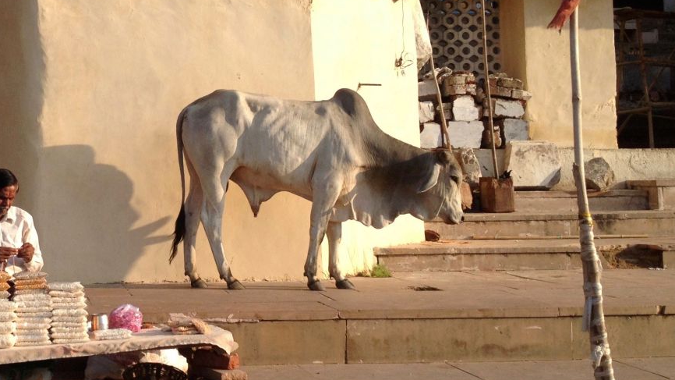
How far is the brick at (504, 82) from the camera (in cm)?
1121.9
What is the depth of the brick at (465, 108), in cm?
1112.5
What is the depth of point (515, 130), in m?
11.273
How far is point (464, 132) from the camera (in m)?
11.133
